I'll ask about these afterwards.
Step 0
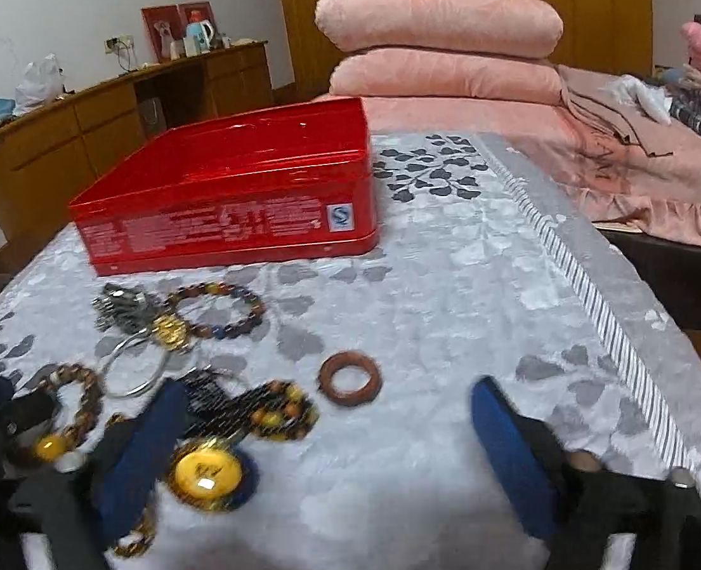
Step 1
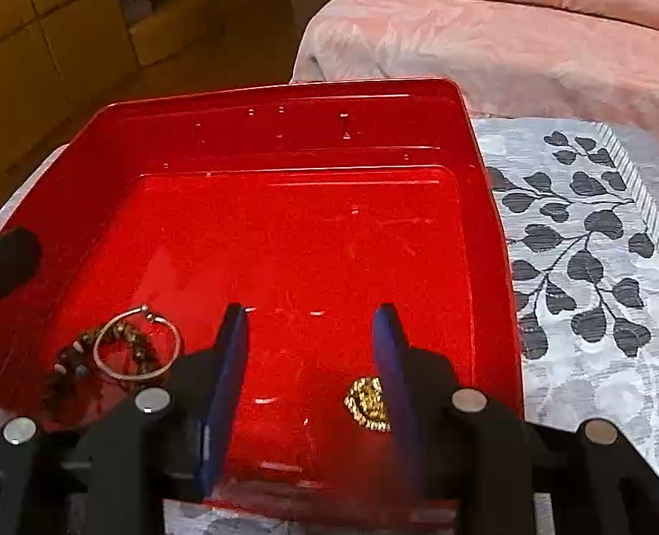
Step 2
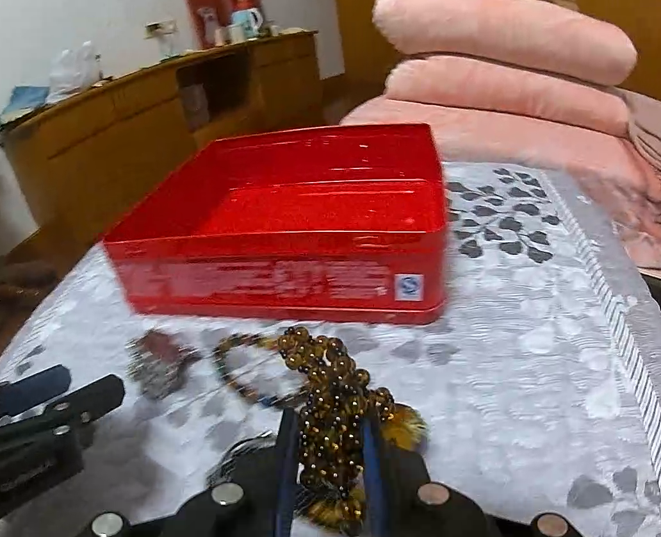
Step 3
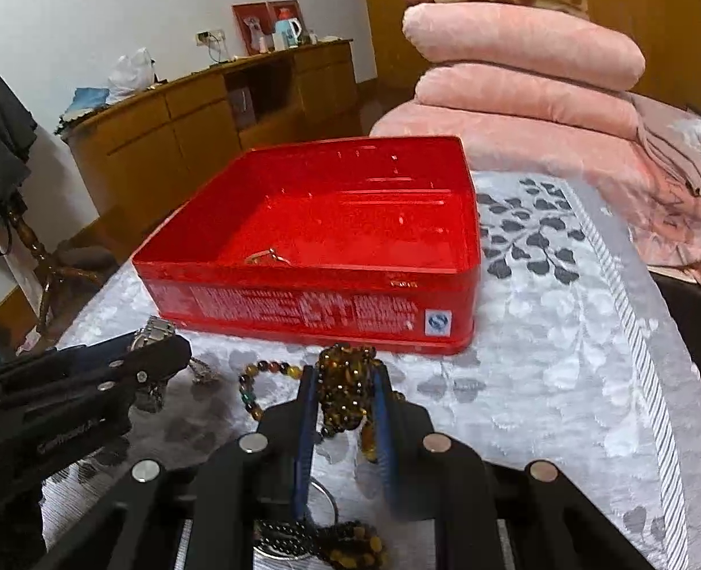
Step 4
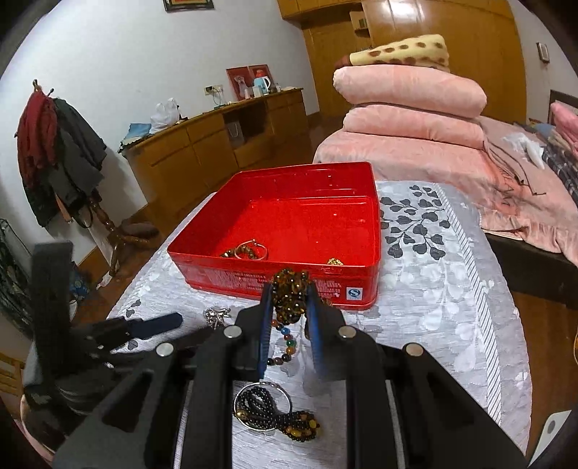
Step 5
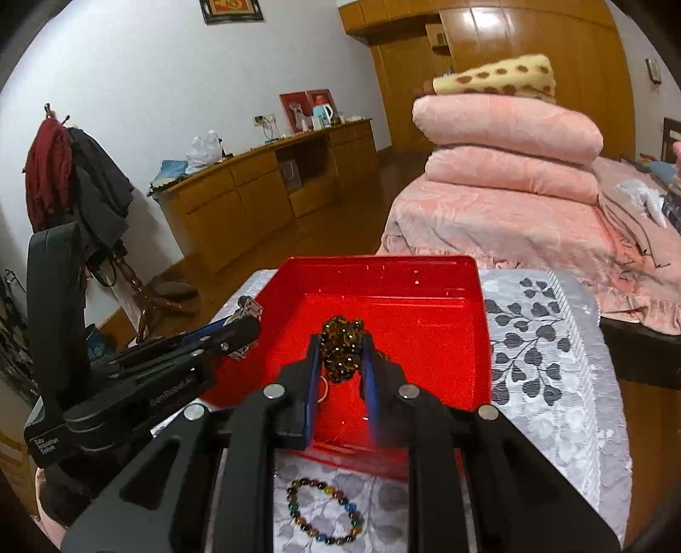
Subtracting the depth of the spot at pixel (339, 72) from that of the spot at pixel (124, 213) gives -1327 millimetres.
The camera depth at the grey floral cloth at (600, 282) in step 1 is 216 millimetres.
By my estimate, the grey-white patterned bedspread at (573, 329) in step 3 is 210 millimetres from the camera.
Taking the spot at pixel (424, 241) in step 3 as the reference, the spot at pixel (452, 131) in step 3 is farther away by 421 millimetres.
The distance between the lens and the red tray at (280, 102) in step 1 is 271 millimetres.
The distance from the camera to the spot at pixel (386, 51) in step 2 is 3478 millimetres.
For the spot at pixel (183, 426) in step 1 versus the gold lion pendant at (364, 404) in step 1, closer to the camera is the spot at pixel (183, 426) in step 1.
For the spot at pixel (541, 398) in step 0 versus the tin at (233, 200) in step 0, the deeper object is the tin at (233, 200) in step 0.
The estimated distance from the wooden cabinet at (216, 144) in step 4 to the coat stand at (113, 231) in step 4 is 1069 millimetres.
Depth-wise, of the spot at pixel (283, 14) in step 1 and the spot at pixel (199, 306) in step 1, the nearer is the spot at pixel (199, 306) in step 1.
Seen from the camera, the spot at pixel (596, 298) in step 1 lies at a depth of 210 millimetres.
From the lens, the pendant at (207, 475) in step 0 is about 136 millimetres away.
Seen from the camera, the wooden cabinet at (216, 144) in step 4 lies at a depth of 1660 millimetres.
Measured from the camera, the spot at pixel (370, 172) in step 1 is 299 millimetres away.
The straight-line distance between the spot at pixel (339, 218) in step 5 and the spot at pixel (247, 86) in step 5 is 1480 millimetres.
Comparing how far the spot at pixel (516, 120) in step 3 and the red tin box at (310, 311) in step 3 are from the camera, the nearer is the red tin box at (310, 311) in step 3.
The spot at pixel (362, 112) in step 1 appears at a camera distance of 269 millimetres.
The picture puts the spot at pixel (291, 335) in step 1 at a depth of 224 millimetres.
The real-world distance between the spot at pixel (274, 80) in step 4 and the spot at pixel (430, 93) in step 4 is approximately 2684 millimetres.
